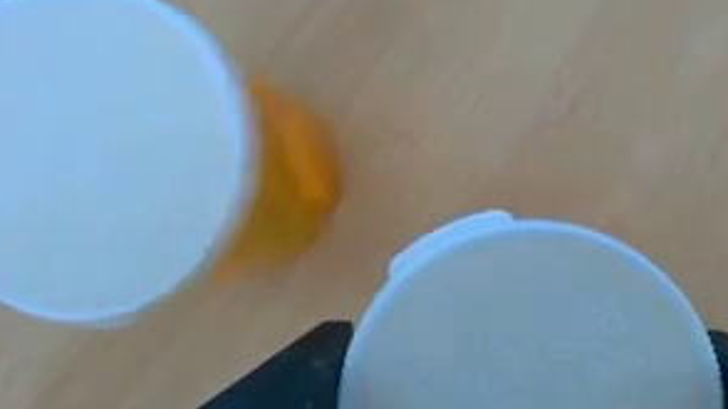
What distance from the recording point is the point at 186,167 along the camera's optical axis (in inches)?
4.48

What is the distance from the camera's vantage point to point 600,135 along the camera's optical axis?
0.523 ft

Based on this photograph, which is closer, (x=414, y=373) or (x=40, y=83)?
(x=414, y=373)

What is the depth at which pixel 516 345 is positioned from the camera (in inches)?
3.67

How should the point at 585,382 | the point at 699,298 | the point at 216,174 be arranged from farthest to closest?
the point at 699,298 > the point at 216,174 > the point at 585,382

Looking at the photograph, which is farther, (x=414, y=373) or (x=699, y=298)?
(x=699, y=298)

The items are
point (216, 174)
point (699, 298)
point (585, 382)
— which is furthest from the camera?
point (699, 298)

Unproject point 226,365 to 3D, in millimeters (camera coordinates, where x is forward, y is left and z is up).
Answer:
(176, 29, -35)

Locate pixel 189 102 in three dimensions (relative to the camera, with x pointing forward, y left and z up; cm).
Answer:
(11.4, 2.4, 1.4)

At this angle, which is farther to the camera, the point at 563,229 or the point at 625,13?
the point at 625,13

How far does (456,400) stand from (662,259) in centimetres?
8.0

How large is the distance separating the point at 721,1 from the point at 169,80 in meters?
0.11

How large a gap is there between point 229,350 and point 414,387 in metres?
0.09

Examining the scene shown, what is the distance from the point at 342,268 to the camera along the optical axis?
0.560ft

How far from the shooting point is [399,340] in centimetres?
9.5

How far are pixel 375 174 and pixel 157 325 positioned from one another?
5.8 centimetres

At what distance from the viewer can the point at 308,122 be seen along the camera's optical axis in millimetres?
166

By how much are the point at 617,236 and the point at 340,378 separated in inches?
3.48

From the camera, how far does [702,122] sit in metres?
0.15

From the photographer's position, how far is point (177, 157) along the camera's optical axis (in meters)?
0.11

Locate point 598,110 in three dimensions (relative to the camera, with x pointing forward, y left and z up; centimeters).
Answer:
(16.0, -4.8, 1.9)

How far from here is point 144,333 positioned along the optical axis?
7.08 inches

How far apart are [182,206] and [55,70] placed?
2.6 centimetres
